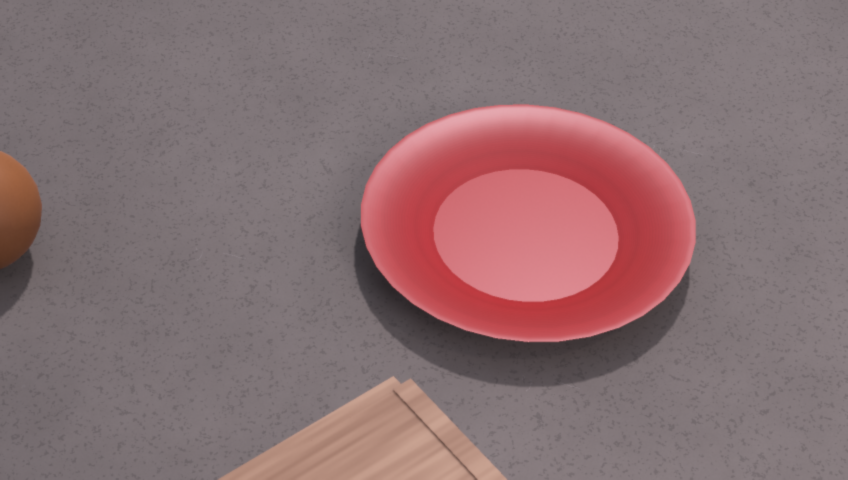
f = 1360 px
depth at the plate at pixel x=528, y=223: 64 cm
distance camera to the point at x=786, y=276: 62 cm
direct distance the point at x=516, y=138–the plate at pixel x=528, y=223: 5 cm
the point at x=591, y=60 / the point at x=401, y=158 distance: 14 cm
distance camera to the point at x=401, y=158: 65 cm
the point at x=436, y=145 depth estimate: 66 cm
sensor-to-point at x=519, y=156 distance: 67 cm
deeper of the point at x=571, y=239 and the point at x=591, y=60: The point at x=591, y=60
